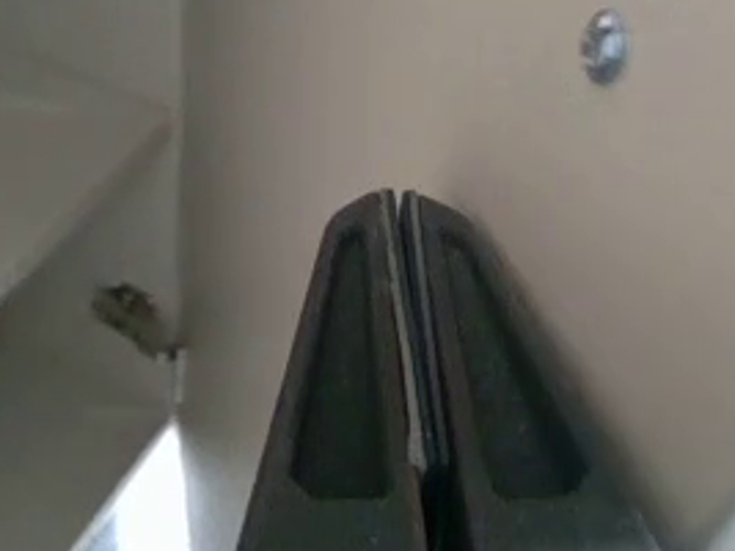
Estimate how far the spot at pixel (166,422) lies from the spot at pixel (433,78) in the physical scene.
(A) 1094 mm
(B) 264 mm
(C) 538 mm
C

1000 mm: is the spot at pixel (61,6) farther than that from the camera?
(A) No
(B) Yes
A

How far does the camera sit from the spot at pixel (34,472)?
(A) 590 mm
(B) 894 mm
A

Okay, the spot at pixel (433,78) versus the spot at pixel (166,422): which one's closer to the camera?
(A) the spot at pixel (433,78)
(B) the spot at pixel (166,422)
A

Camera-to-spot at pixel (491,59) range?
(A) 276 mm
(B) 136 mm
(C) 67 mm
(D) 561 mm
B

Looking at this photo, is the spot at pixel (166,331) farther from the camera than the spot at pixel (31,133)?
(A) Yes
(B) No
A

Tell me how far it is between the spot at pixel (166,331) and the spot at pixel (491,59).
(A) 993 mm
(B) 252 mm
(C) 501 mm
C

